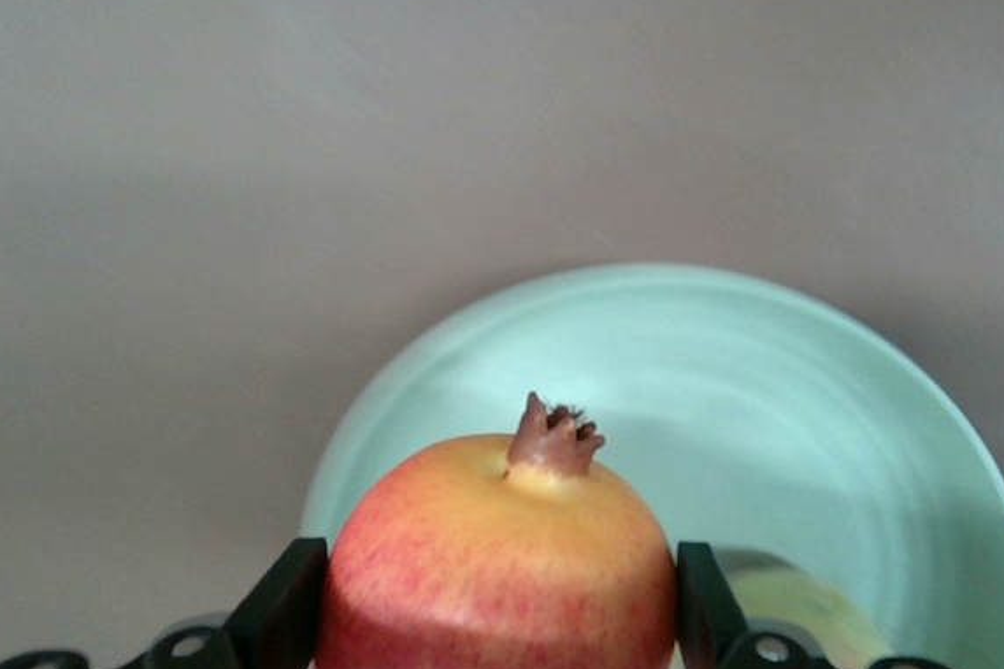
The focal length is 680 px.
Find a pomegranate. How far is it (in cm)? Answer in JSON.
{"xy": [494, 578], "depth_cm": 12.2}
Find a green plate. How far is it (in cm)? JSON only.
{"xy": [776, 402], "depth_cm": 22.2}
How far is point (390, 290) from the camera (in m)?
0.235
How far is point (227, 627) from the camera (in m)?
0.116
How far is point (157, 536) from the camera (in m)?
0.262
